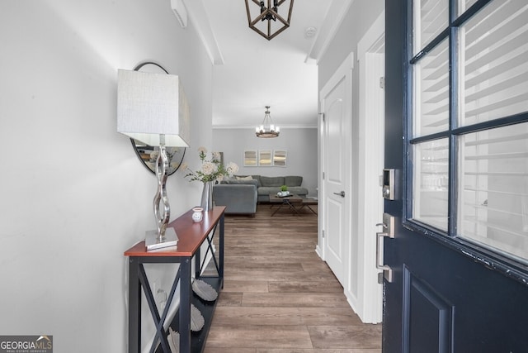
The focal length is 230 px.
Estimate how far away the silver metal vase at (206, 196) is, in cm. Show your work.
Opposite edges: (207, 181), (206, 211)
Actual size ~ 27.7 cm
Size in the image = sqrt((207 - 206)**2 + (211 - 181)**2) = 30 px
Distance = focal length * actual size / size in the image = 230 * 27.7 / 30 = 212.4 cm
